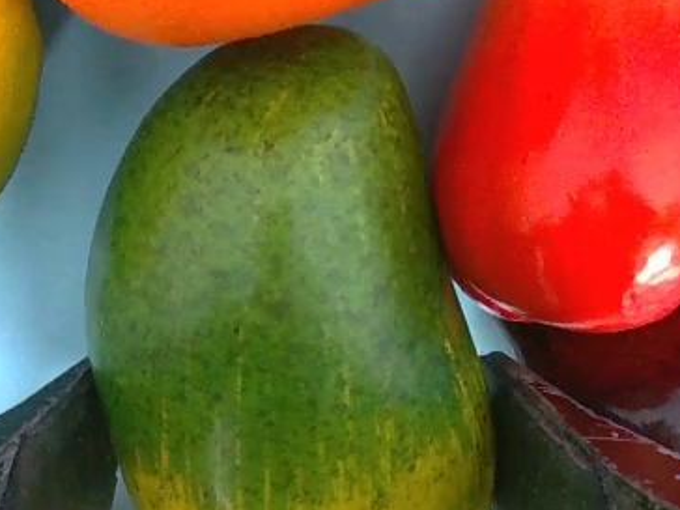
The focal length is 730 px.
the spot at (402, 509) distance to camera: 10.1 centimeters
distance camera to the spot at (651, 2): 10.2 centimeters
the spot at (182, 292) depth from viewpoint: 9.9 centimeters
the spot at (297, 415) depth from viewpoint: 9.7 centimeters
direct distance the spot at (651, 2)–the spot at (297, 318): 6.4 centimeters
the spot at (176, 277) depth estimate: 10.0 centimeters
